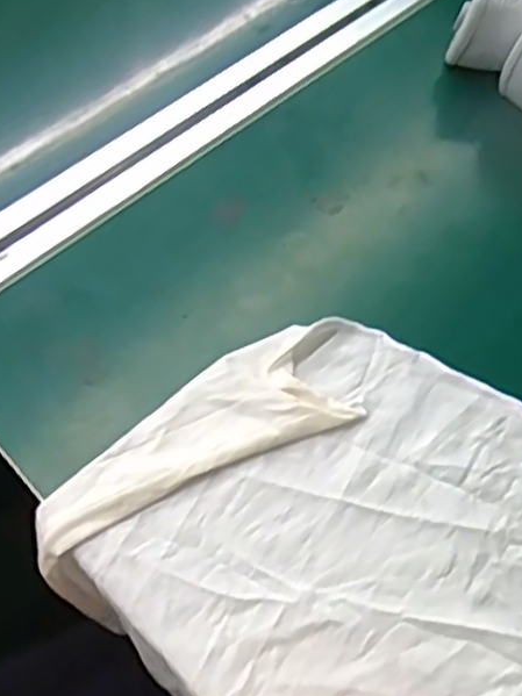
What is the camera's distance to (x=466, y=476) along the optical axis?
14.14 inches

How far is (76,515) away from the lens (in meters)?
0.349

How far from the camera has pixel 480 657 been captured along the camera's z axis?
12.82 inches

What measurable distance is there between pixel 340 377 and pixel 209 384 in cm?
6.6

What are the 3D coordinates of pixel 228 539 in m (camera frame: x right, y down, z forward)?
(-0.014, 0.085, 0.350)

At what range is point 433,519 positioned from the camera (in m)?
0.352

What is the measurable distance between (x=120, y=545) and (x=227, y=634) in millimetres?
60

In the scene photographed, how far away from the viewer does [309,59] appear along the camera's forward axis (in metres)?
0.479

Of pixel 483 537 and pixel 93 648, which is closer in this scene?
pixel 483 537

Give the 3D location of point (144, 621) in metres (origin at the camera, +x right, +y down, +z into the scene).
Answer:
(-0.048, 0.114, 0.333)

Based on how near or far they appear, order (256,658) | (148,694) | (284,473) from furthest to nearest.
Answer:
(148,694) > (284,473) > (256,658)

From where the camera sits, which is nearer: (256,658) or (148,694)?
(256,658)

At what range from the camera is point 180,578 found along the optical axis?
1.117 feet

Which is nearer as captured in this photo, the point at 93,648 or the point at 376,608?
the point at 376,608

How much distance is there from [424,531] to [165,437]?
127 mm

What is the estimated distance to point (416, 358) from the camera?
1.259ft

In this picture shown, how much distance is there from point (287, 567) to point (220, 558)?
0.030m

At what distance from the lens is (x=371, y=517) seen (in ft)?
1.154

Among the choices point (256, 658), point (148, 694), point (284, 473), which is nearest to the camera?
point (256, 658)

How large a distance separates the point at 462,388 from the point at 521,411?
31 millimetres

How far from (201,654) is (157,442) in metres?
0.093

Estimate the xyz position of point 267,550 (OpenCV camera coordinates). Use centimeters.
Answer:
(0.4, 8.9, 34.6)

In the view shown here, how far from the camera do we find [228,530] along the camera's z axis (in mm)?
351
